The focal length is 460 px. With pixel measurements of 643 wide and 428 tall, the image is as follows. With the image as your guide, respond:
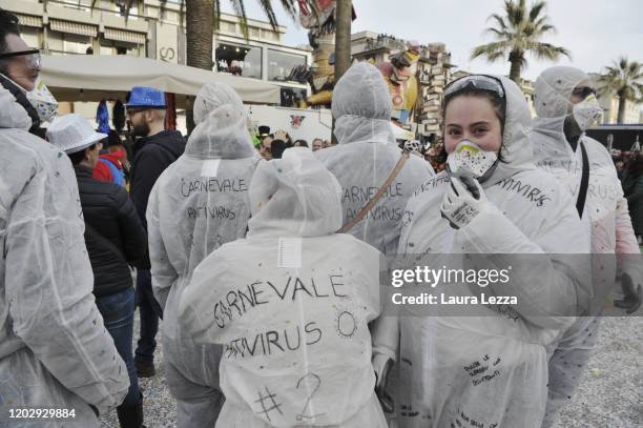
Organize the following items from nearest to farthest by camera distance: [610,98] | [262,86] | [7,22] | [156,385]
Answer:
[7,22], [156,385], [262,86], [610,98]

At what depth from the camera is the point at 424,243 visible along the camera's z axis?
1.70 meters

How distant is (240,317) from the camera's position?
148 centimetres

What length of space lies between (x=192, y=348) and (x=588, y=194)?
228cm

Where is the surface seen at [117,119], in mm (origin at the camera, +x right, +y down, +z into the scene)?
(-3629, -1679, 8164)

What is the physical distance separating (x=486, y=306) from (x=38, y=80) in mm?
2004

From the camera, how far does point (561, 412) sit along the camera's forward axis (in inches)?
133

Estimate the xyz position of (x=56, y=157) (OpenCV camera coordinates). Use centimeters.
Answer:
(-87, -19, 152)

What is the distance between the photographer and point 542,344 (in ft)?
5.12

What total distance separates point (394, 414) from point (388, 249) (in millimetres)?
901

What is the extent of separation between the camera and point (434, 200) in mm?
1737

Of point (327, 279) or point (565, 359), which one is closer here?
point (327, 279)

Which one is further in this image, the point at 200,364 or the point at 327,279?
the point at 200,364

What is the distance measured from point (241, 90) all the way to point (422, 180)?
5.01 meters

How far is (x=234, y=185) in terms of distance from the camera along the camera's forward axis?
255cm

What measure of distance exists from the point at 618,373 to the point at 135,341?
4391mm

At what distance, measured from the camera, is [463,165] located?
63.6 inches

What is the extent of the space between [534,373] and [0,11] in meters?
2.25

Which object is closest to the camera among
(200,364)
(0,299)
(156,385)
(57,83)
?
(0,299)

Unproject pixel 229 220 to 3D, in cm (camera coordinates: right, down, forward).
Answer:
(-51, 3, 254)

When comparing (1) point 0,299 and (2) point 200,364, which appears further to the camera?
(2) point 200,364

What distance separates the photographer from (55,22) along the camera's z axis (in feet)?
80.6

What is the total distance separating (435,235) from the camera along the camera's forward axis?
1.68 m
